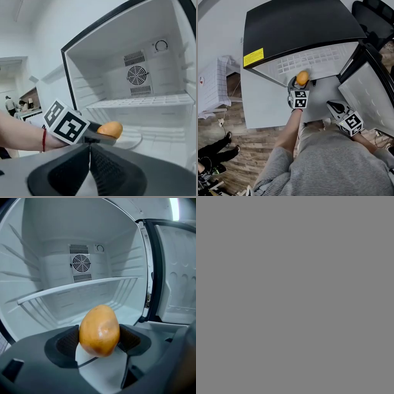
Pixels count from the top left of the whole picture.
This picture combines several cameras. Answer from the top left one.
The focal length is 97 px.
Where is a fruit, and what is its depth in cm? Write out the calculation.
Pixel: (110, 130)
Edges: (101, 125), (122, 132)
Size in pixels = √((122 − 101)² + (132 − 125)²) = 22 px
Actual size ≈ 6.8 cm
Distance from the camera = focal length × actual size / size in pixels = 97 × 6.8 / 22 = 30.0 cm
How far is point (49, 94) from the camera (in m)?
2.327
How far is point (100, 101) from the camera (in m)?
0.471
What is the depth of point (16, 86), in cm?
416.9
